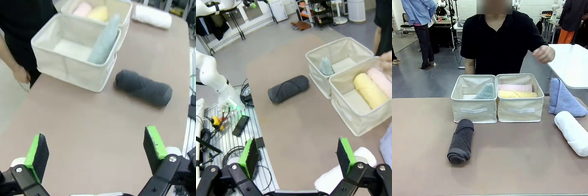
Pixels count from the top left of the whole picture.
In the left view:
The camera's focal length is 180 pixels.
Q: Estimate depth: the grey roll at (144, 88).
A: approx. 58.4 centimeters
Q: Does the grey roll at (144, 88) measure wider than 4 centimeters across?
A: yes
